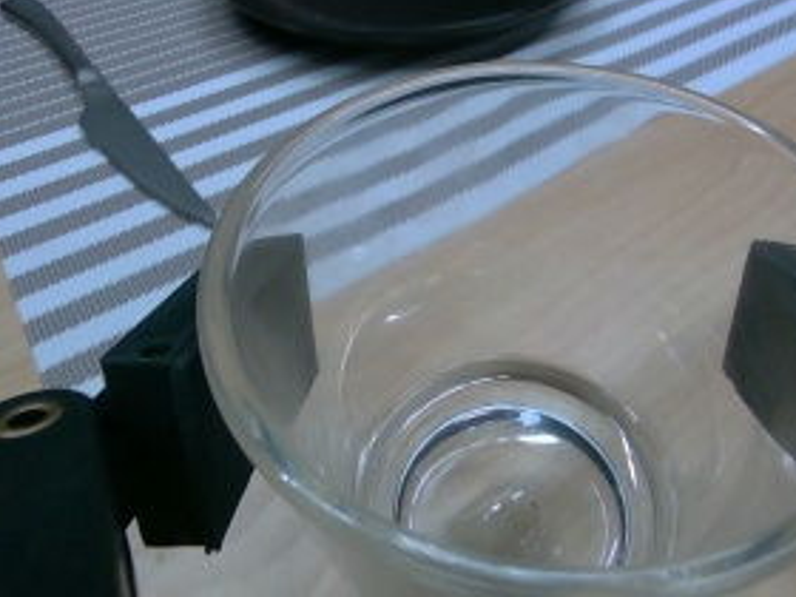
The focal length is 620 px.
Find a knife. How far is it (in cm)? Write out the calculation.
Position in the image: (117, 135)
Edges: (83, 132), (121, 101)
Apparent size = sqrt((121 - 83)^2 + (132 - 101)^2) = 49 px
Physical size: about 2.1 cm
Depth = focal length * physical size / apparent size = 620 * 2.1 / 49 = 26.6 cm
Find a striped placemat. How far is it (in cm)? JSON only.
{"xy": [695, 21], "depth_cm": 33.4}
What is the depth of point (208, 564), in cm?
14.8
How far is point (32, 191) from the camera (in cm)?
23.8
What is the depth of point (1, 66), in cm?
29.8
